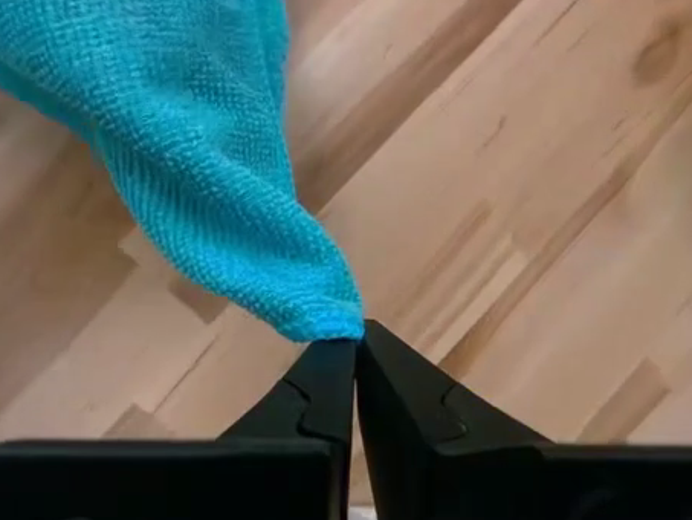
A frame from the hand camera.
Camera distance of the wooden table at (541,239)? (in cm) Maybe 23.4 cm.
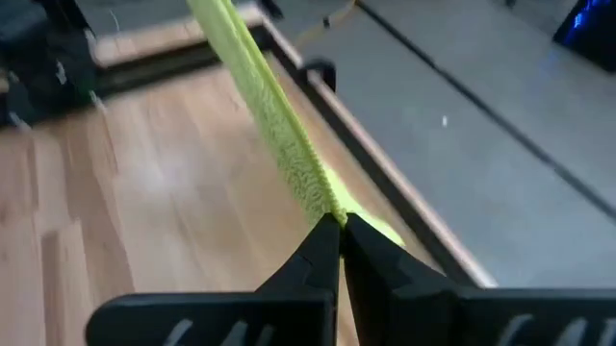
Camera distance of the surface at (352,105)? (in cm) Maybe 180.2 cm.
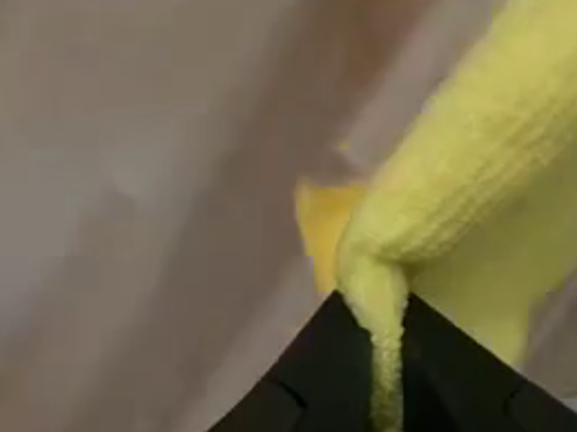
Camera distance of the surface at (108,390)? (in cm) Maybe 26.7 cm.
